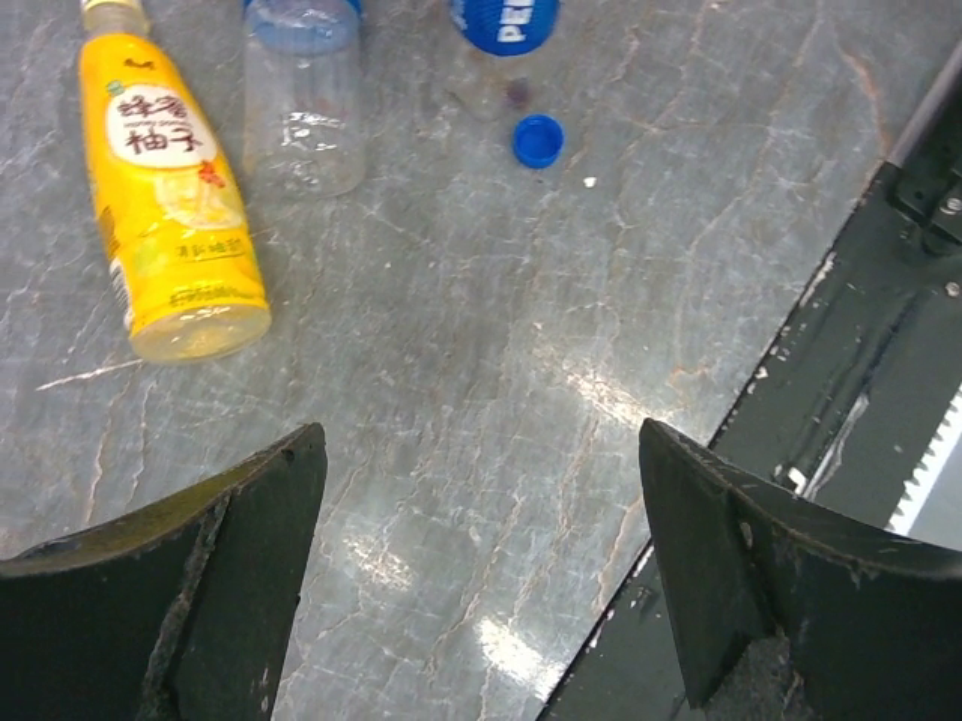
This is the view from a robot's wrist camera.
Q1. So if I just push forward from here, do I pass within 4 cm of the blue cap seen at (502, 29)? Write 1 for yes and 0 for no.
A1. 1

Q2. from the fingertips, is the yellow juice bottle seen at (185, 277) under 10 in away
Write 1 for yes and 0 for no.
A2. 1

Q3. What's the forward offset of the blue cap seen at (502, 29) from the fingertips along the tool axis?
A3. 8.9 in.

